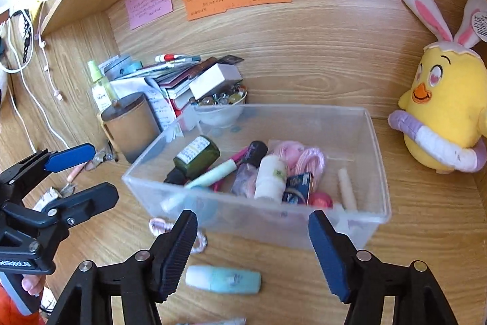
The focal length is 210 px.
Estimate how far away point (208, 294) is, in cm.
16.8
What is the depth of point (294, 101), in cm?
38.1
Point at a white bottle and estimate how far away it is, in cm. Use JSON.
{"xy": [271, 180], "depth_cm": 19.0}
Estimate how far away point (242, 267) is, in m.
0.186
